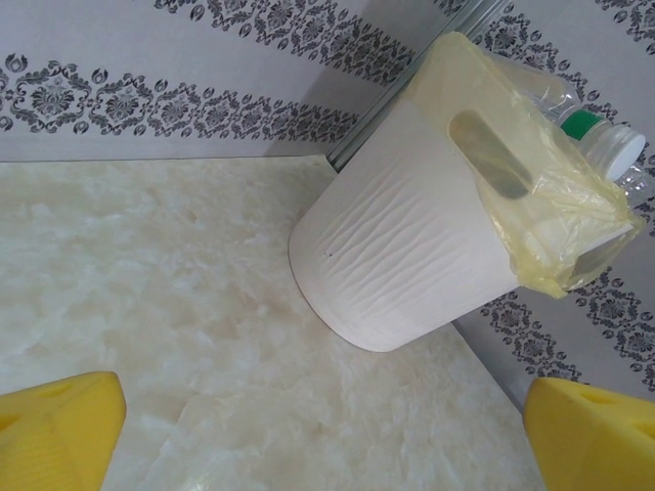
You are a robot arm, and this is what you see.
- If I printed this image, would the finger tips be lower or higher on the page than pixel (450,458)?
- Higher
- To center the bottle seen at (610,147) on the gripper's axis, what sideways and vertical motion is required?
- 19.9 centimetres to the right, then 1.4 centimetres up
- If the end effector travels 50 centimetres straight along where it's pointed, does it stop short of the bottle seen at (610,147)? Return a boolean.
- False
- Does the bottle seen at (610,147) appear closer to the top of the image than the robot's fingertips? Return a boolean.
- True
